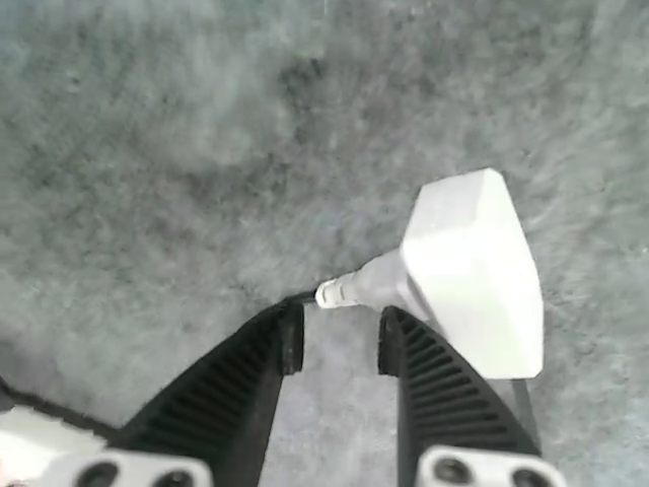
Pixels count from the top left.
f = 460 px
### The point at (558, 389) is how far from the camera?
~15.1 cm

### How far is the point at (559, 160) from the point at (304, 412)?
~13.0 cm

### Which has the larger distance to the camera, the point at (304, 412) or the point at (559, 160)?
the point at (304, 412)

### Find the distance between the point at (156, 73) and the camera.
~10.6 cm

